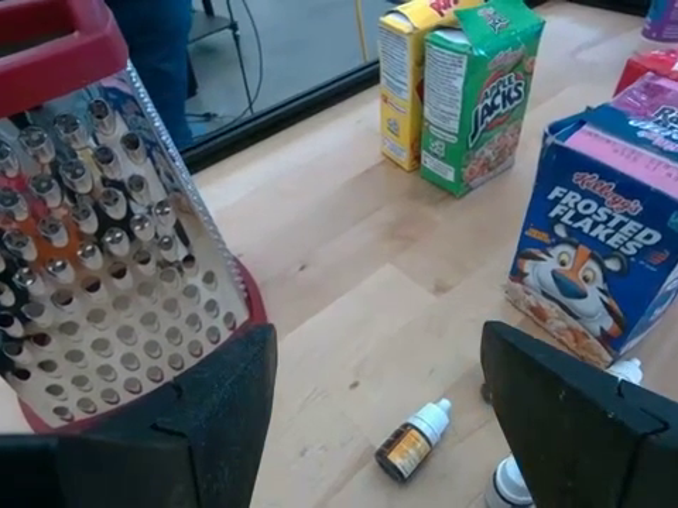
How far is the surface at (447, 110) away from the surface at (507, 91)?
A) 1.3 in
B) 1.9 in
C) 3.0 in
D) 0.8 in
B
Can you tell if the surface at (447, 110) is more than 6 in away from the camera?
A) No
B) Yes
B
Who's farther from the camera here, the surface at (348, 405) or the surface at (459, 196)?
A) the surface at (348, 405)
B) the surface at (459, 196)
B
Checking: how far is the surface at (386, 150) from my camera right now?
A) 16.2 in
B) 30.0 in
A
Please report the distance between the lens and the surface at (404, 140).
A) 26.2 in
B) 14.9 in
B
